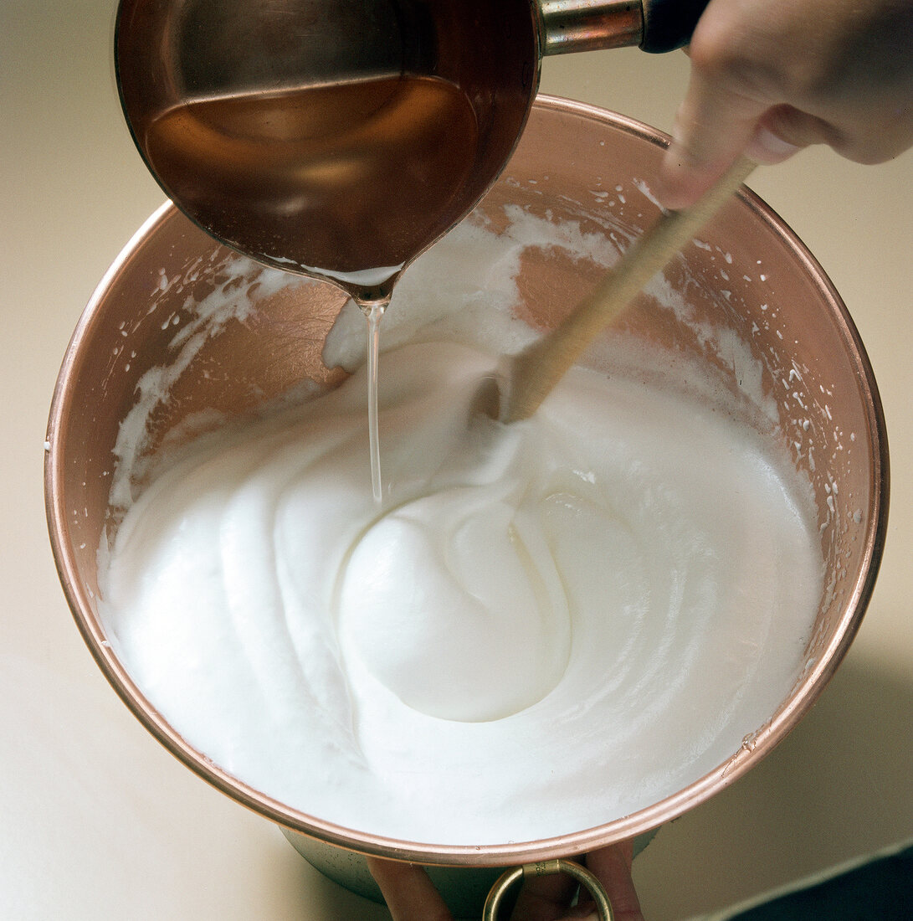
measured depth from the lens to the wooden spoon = 39.9 centimeters
